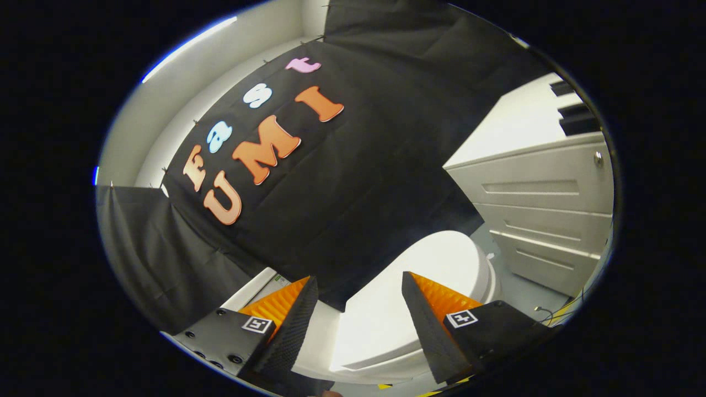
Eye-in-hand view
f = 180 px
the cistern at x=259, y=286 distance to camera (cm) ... 44.9
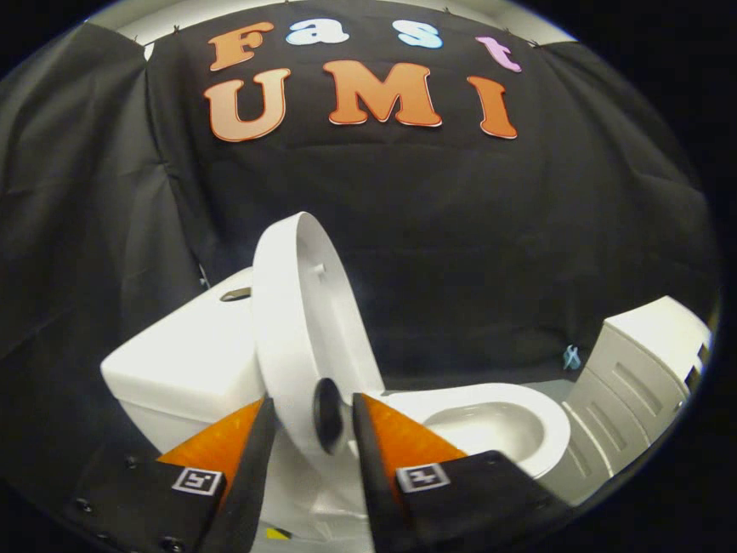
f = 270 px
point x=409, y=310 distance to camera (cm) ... 107.4
